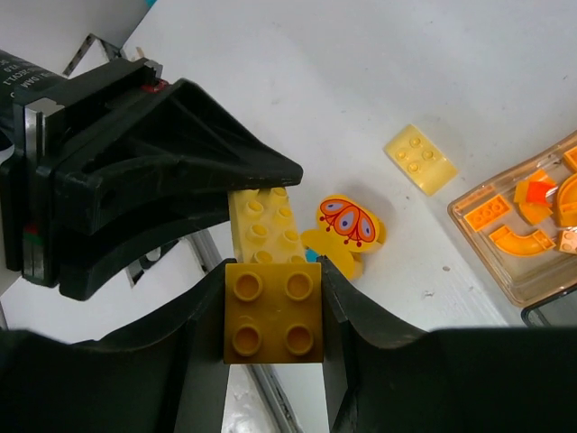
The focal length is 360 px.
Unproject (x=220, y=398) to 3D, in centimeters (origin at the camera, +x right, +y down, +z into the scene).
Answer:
(-2.1, 5.3, 10.5)

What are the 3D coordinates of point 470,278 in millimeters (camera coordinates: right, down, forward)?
(150, 49, 295)

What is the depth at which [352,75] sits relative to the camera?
35.9 cm

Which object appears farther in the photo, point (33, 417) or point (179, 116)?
point (179, 116)

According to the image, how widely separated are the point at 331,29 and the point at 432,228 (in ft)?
0.766

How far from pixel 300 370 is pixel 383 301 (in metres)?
0.116

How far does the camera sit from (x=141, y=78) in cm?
16.8

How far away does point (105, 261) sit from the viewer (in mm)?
142

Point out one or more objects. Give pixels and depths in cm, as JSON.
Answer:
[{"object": "loose pale yellow plate", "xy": [420, 159], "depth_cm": 30.3}, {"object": "amber box", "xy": [518, 271], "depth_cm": 27.7}]

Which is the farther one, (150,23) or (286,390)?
(150,23)

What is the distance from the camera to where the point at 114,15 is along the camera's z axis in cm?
59.7

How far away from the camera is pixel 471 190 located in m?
0.297

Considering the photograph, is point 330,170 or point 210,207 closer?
point 210,207

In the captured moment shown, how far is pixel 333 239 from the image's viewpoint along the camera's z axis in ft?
1.057

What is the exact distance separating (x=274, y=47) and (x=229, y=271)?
0.362m

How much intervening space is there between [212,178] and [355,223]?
181mm

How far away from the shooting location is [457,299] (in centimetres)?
29.9

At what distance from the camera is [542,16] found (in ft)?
0.923
